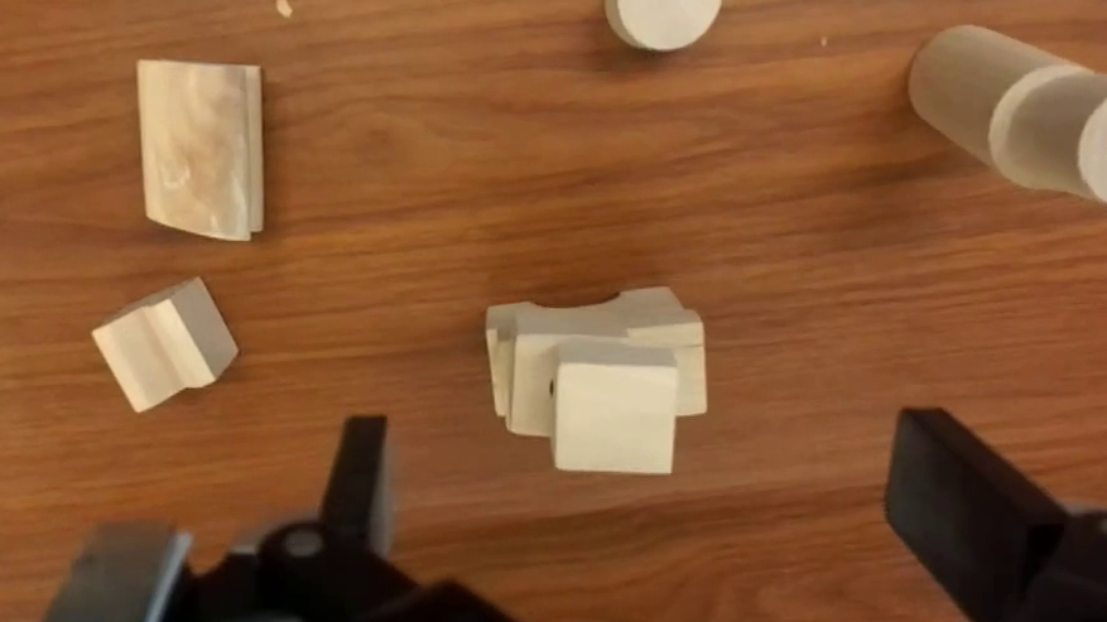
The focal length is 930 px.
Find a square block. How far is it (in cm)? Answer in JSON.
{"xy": [615, 375], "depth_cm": 23.1}
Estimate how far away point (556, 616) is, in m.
0.358
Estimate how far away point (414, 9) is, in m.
0.291
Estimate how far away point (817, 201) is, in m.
0.304
